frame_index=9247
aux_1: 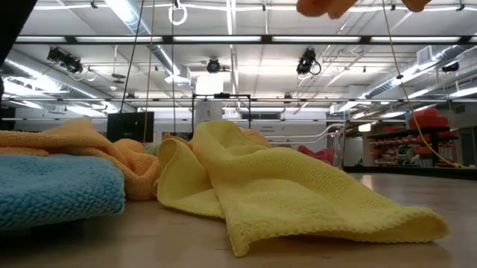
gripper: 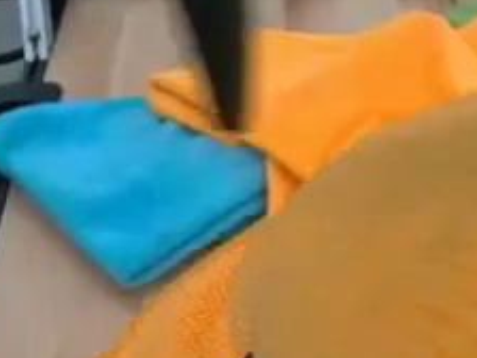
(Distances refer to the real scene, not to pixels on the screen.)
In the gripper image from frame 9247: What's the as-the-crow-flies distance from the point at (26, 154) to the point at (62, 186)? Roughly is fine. around 0.05 m
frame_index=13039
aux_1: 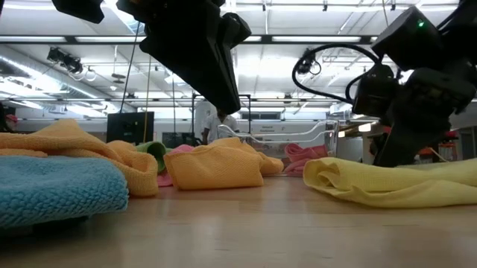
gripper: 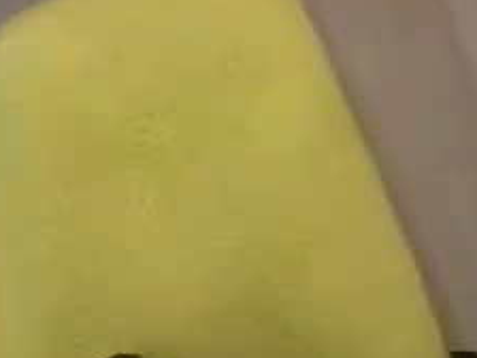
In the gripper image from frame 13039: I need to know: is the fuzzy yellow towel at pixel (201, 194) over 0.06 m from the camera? yes
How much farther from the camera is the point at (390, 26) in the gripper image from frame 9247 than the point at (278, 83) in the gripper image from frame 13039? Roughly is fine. 0.33 m
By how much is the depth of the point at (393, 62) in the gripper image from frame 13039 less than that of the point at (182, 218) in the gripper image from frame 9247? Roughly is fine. 0.27 m
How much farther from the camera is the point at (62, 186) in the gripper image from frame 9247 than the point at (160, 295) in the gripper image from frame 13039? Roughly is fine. 0.32 m
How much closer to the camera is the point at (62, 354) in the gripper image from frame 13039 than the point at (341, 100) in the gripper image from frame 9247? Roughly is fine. 0.31 m
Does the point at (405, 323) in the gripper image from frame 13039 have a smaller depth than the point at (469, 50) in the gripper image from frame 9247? yes
